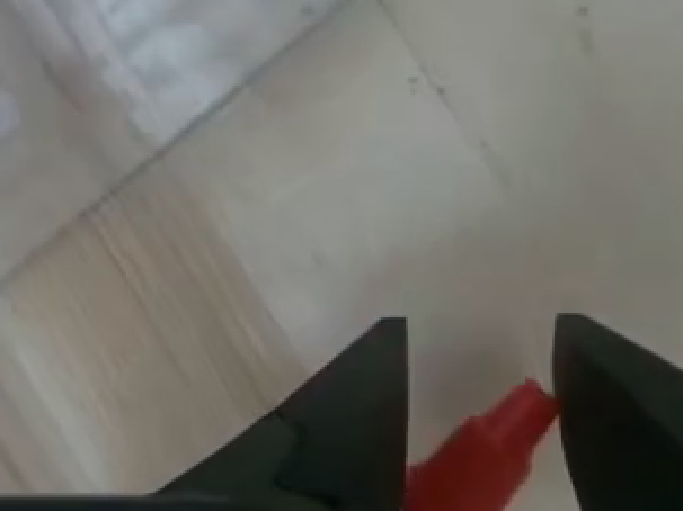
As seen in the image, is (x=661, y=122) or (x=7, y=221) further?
(x=7, y=221)

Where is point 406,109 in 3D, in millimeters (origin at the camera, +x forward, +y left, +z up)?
(120, -11, 24)

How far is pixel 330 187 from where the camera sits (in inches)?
4.87

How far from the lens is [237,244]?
0.128 meters

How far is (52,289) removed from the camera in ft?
0.444

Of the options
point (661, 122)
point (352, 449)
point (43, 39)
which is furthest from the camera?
point (43, 39)

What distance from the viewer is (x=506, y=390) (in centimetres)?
12.0

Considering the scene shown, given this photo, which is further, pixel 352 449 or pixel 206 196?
pixel 206 196

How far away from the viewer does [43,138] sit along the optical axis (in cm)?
13.4

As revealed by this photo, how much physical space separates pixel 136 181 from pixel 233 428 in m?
0.046

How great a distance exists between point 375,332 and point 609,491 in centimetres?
3.5

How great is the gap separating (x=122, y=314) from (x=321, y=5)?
0.063 m

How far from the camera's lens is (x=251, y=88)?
4.94 inches

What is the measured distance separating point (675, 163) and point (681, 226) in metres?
0.010

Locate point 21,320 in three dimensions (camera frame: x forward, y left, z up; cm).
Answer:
(13.7, 5.6, -1.1)

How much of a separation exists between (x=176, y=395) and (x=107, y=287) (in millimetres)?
23

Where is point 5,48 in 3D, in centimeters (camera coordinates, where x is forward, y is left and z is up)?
(13.5, 5.9, 3.7)

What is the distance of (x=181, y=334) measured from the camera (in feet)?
0.429

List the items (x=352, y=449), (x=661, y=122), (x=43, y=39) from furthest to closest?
(x=43, y=39) > (x=661, y=122) > (x=352, y=449)

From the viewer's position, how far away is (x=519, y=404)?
114mm

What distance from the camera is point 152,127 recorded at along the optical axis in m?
0.130

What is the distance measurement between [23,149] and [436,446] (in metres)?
0.089

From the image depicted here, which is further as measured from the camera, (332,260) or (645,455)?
(332,260)
